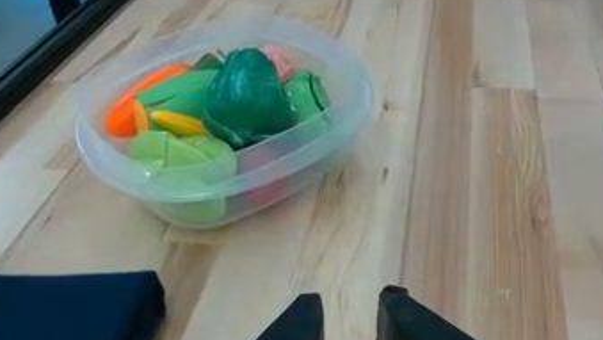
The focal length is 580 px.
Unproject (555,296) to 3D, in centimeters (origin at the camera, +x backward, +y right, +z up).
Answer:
(-27.0, 12.0, -6.0)

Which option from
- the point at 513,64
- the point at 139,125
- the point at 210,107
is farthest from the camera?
the point at 513,64

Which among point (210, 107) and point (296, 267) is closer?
point (296, 267)

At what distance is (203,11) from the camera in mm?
590

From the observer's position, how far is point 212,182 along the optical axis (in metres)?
0.30

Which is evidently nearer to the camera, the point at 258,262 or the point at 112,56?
the point at 258,262

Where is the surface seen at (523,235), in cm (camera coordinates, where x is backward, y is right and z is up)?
(-30.3, 11.7, -3.5)

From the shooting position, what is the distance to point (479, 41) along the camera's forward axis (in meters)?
0.48

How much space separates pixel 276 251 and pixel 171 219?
6.3 centimetres

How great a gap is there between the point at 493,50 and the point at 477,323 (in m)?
0.27

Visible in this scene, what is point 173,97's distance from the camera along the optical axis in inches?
13.71

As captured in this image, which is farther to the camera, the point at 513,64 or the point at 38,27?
the point at 38,27

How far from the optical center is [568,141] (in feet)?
1.19

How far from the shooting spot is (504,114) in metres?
0.39

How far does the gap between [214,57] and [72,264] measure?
17.3 cm

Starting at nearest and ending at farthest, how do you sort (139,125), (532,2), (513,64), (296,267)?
(296,267), (139,125), (513,64), (532,2)

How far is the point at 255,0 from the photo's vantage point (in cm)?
59.8

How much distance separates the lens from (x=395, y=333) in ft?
0.28

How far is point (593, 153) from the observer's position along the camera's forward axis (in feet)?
1.15

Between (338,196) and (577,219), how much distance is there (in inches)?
5.14

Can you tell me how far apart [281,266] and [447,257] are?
8.6 centimetres

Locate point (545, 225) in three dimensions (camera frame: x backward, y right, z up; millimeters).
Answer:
(-307, 130, -30)
